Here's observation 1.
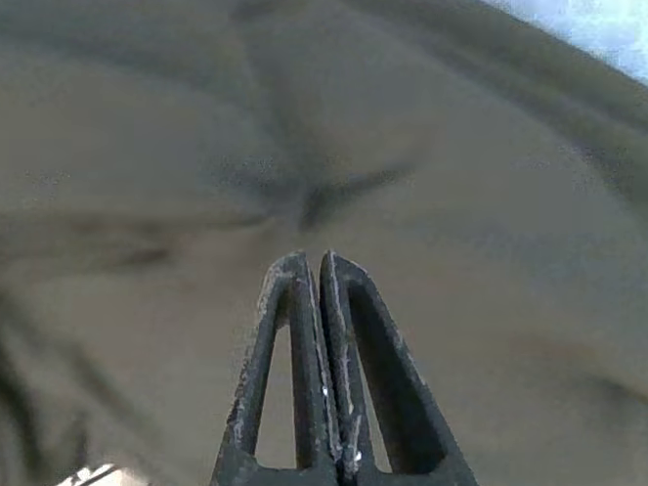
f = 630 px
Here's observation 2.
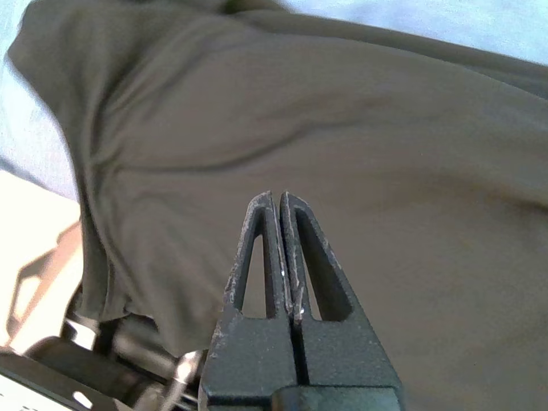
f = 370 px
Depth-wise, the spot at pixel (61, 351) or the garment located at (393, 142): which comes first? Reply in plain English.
In the comparison between the spot at pixel (61, 351) and the garment located at (393, 142), the closer to the camera is the garment located at (393, 142).
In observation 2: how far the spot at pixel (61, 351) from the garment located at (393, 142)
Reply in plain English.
The 3D distance between the spot at pixel (61, 351) and the garment located at (393, 142) comes to 48.8 centimeters.
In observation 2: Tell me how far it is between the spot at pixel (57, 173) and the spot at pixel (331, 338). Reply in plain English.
The spot at pixel (57, 173) and the spot at pixel (331, 338) are 25.4 centimeters apart.
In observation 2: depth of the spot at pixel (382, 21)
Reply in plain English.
Seen from the camera, the spot at pixel (382, 21) lies at a depth of 21.3 centimeters.
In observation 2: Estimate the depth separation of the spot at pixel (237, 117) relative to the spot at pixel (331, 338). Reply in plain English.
Measured from the camera, the spot at pixel (237, 117) sits behind the spot at pixel (331, 338) by 13.0 centimeters.
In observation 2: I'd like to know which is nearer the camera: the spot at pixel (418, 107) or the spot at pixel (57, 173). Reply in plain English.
Checking the spot at pixel (418, 107) against the spot at pixel (57, 173), the one with less depth is the spot at pixel (418, 107).
